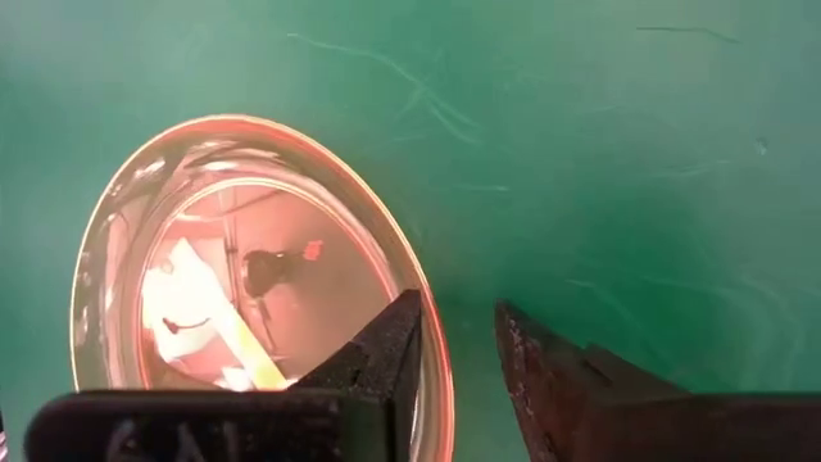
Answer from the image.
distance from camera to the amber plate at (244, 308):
13.1cm
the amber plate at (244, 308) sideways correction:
6.4cm left
